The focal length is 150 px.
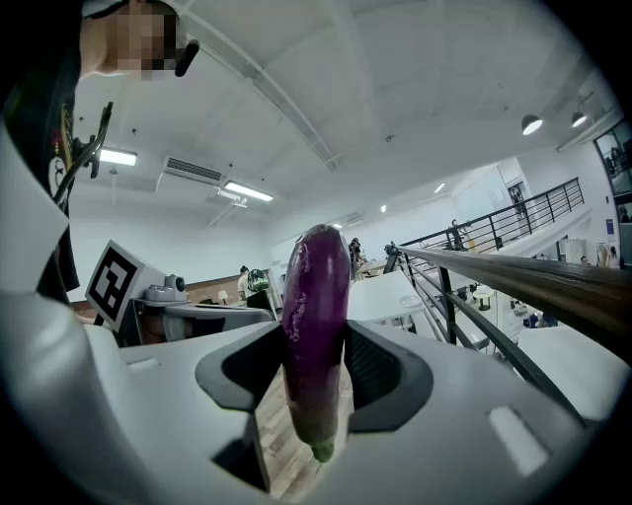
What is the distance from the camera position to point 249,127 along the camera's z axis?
1794 mm

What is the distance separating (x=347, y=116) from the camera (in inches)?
81.86

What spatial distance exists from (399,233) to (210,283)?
8304 millimetres

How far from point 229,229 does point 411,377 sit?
4.574 m

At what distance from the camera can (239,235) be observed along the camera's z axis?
4.101 m

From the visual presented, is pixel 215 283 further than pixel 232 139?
Yes

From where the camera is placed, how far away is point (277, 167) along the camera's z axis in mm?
2993

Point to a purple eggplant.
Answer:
(316, 326)

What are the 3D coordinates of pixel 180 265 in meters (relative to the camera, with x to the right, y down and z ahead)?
(-2.925, 0.327, 2.544)

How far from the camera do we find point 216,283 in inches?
127.28

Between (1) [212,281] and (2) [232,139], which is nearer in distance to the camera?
(2) [232,139]

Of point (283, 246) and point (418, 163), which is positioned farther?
point (283, 246)

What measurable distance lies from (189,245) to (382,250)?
8218 mm

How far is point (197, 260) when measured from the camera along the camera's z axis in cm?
292.6

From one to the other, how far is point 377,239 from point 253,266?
647.8cm

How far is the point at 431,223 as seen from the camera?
254.91 inches

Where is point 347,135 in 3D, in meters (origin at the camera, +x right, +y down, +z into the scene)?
(0.623, -2.334, 2.551)

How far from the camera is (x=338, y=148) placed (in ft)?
9.473
